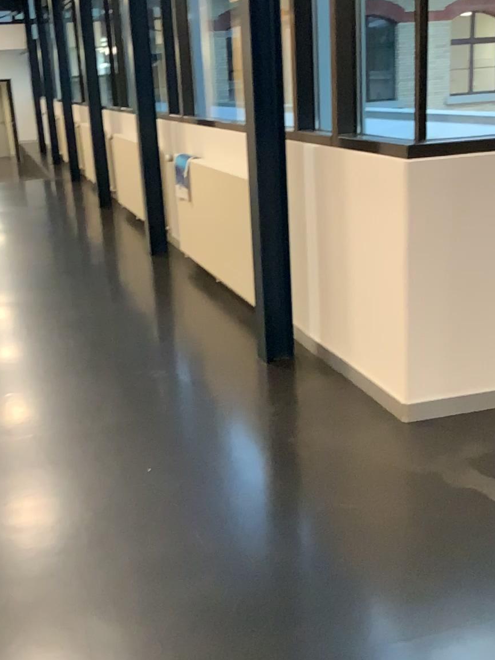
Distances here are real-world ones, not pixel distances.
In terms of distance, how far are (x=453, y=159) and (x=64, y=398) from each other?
203cm

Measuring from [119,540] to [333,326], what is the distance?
179 centimetres

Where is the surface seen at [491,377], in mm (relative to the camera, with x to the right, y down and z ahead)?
(1028, 200, 3796)

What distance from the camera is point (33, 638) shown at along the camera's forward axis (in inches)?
94.2

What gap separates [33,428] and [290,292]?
148 centimetres

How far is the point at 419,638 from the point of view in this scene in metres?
2.30

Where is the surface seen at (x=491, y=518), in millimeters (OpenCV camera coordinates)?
(784, 606, 2892)

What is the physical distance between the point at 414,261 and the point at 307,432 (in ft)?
2.65

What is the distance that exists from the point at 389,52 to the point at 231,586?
2.96 m

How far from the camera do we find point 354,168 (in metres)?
3.80

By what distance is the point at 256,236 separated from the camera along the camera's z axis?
14.7 feet

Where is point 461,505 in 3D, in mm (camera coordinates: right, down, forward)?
(711, 583, 2987)

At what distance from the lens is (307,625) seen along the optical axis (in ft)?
7.80

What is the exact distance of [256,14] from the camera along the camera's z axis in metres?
4.19

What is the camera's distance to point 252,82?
14.1ft

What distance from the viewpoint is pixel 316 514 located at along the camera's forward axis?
9.82 ft

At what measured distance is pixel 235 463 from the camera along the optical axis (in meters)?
3.43
